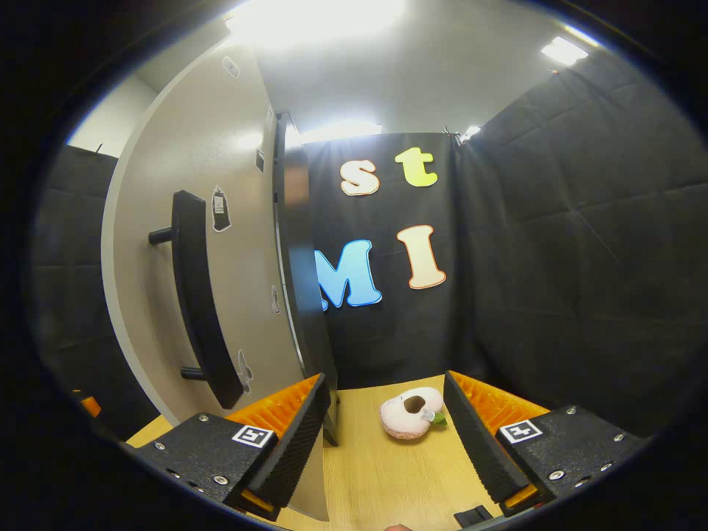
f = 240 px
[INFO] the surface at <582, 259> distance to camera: 415 mm
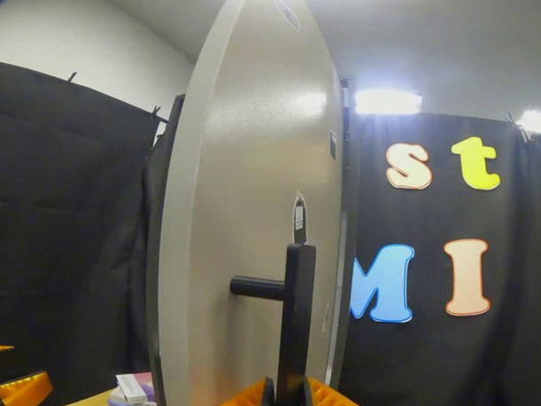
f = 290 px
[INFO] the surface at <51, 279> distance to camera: 874 mm
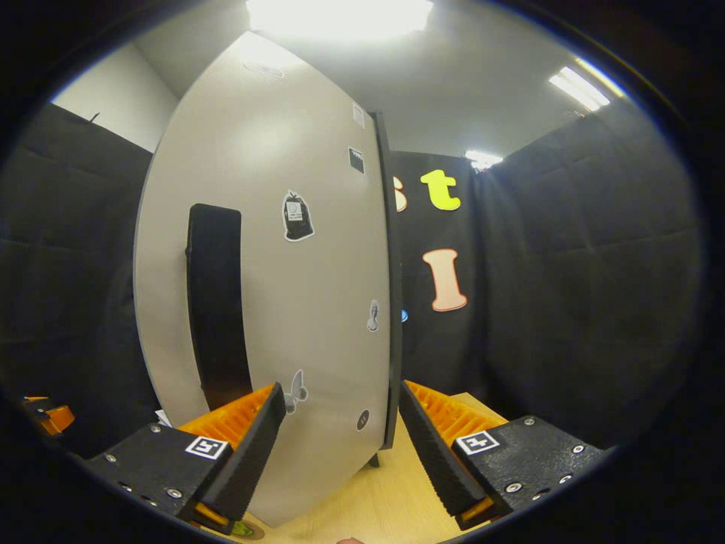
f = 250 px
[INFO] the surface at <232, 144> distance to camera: 153 mm
